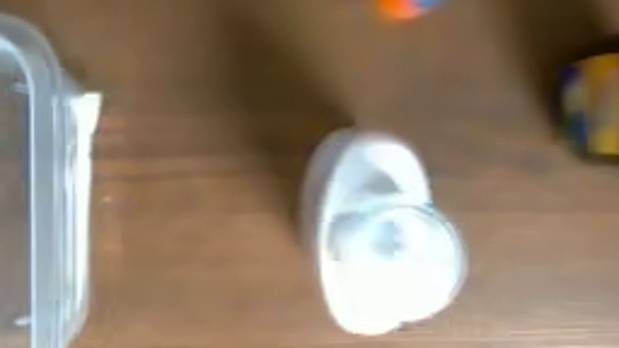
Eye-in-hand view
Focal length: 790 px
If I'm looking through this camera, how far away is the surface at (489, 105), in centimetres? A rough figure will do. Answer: 34 centimetres
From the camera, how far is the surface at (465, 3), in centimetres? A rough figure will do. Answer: 33 centimetres
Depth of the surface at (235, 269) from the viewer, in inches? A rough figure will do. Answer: 13 inches
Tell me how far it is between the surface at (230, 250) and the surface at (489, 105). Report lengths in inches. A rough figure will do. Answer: 5 inches
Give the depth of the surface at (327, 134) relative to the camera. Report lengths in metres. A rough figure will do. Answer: 0.33 metres
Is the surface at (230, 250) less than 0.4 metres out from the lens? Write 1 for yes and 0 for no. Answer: 1
